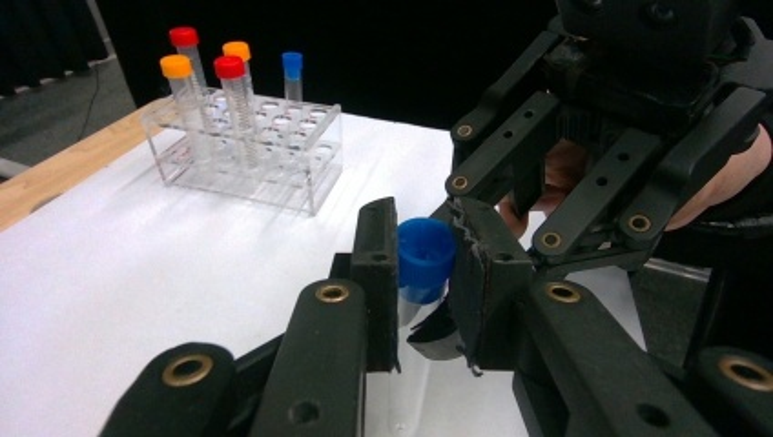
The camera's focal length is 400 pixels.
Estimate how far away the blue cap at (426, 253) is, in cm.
9.8
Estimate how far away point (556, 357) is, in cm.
5.8
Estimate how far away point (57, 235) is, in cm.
32.2
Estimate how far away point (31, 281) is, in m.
0.285
